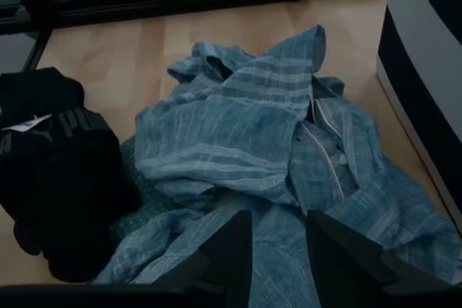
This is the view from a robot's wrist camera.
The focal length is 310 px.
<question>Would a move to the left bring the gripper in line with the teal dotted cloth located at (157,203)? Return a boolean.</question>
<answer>True</answer>
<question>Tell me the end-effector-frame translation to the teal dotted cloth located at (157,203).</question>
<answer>9.9 cm to the left; 7.6 cm down; 16.6 cm forward</answer>
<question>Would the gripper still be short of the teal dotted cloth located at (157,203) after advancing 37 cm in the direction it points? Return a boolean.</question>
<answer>False</answer>
